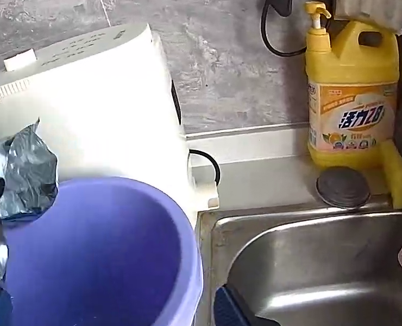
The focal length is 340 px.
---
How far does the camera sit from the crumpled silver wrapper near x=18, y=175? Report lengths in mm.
167
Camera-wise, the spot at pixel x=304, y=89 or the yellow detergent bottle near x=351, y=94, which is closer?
yellow detergent bottle near x=351, y=94
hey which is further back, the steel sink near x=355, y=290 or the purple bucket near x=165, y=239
steel sink
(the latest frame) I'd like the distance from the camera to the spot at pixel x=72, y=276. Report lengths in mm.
291
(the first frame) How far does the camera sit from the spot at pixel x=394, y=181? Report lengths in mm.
406
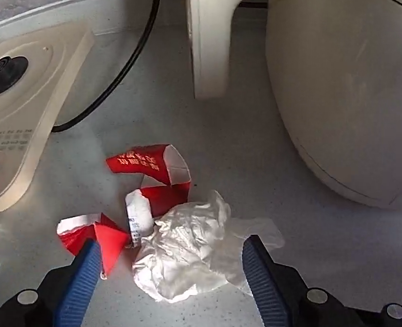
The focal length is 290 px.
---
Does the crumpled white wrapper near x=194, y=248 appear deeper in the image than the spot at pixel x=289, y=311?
yes
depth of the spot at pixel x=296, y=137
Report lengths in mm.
178
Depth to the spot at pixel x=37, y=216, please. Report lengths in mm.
190
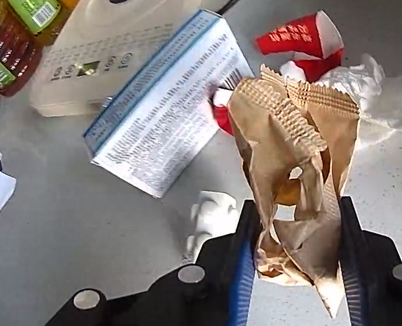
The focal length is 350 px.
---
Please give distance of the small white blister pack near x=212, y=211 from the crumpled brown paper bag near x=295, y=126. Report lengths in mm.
88
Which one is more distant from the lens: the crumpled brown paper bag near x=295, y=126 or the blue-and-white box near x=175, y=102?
blue-and-white box
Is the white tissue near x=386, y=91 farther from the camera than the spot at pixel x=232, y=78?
no
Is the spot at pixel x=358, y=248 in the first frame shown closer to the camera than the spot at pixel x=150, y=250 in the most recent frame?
no
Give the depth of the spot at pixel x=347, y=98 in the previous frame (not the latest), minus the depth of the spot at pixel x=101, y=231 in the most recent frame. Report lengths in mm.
-126
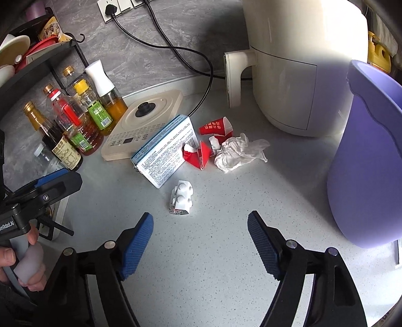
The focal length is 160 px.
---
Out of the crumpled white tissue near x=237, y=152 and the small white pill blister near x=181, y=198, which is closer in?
small white pill blister
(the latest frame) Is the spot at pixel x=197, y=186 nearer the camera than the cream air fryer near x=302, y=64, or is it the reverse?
cream air fryer near x=302, y=64
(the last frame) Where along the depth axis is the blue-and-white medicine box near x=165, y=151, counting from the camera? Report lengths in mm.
220
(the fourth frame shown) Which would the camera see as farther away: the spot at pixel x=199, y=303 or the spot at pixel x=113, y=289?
spot at pixel x=199, y=303
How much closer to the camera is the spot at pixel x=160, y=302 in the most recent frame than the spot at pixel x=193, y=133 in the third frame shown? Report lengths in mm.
88
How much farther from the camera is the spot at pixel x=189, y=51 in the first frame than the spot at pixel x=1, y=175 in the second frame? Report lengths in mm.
295
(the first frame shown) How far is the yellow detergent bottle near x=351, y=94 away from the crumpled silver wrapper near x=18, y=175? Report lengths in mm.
409
